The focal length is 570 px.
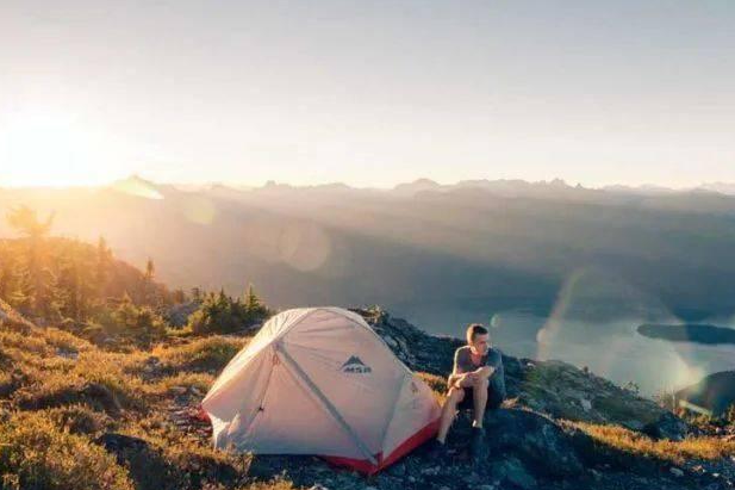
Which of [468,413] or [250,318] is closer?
[468,413]

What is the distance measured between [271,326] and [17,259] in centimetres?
2400

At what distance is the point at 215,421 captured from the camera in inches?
426

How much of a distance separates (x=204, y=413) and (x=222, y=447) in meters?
1.94

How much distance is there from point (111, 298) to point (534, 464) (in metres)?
32.9

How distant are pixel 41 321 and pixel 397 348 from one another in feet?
46.8

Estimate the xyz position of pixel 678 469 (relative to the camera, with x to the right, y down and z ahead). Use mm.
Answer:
(6206, 4516, 11247)

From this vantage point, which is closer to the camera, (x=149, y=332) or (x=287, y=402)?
(x=287, y=402)

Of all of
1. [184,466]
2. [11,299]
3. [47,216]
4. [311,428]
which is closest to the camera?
[184,466]

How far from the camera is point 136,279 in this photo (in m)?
48.5

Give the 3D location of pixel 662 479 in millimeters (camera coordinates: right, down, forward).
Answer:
(5607, 4498, 10679)

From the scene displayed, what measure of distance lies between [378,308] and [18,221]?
848 inches

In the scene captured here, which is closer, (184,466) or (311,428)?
(184,466)

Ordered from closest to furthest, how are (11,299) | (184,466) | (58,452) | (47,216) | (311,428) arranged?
(58,452) < (184,466) < (311,428) < (11,299) < (47,216)

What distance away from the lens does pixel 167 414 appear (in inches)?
473

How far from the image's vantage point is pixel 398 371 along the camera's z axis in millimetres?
10979

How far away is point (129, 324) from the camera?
80.2 ft

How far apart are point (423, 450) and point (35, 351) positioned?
11721 mm

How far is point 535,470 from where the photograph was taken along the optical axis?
9.94 meters

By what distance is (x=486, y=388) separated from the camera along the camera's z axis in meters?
10.5

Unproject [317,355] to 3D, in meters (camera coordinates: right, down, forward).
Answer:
(-0.95, 2.12, 10.54)

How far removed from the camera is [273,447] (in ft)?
32.8

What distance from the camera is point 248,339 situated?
809 inches
